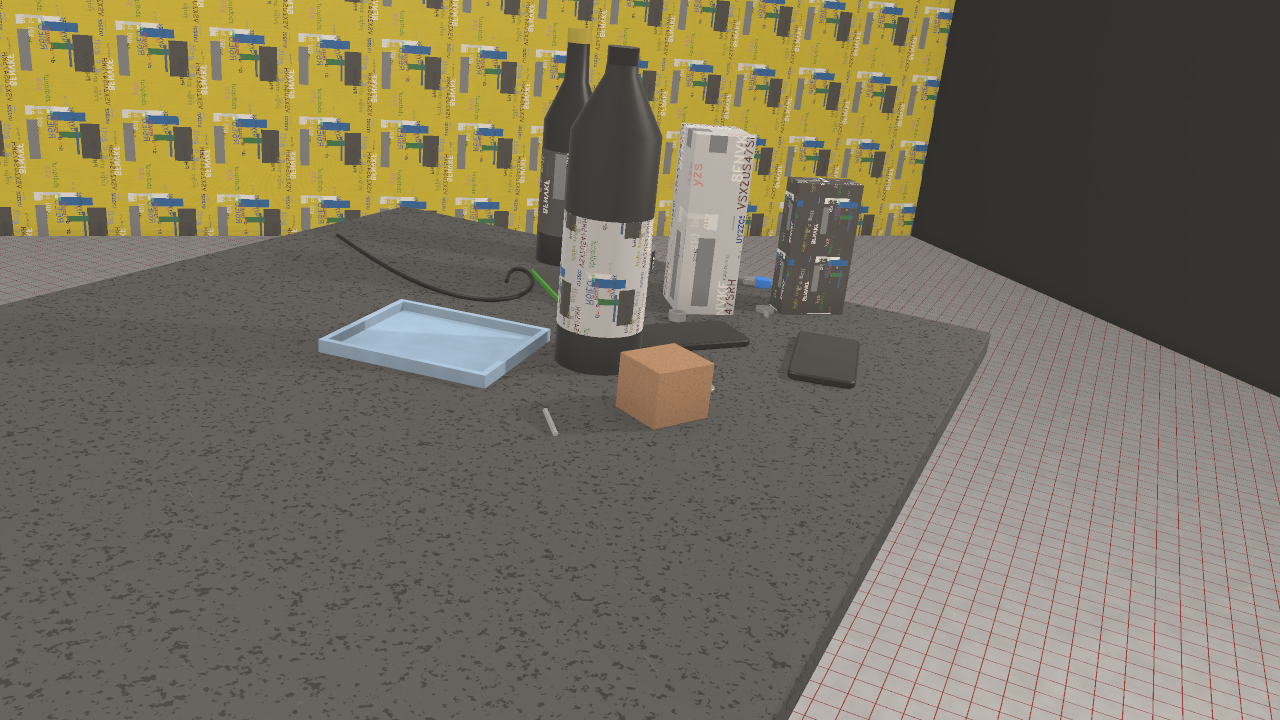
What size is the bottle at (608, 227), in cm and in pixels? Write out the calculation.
Actual span ≈ 31.4 cm
Opposite edges: (598, 375), (622, 45)
Apparent span = √((622 - 598)² + (375 - 45)²) = 331 px
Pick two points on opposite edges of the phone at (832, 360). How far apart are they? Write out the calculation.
Actual span ≈ 6.9 cm
Opposite edges: (792, 354), (857, 365)
Apparent span = √((857 - 792)² + (365 - 354)²) = 66 px
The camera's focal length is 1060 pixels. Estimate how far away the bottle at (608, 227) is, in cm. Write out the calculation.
Distance = focal length · actual span / apparent span = 1060 · 31.4 / 331 = 100.6 cm
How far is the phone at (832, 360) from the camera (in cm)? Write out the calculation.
Distance = focal length · actual span / apparent span = 1060 · 6.9 / 66 = 110.8 cm
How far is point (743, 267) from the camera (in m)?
4.586
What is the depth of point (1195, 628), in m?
2.206
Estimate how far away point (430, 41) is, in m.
4.292
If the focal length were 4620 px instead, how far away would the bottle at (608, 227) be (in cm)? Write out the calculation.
Distance = focal length · actual span / apparent span = 4620 · 31.4 / 331 = 438.3 cm
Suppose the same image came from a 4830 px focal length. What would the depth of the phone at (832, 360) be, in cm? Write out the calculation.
Distance = focal length · actual span / apparent span = 4830 · 6.9 / 66 = 505.0 cm
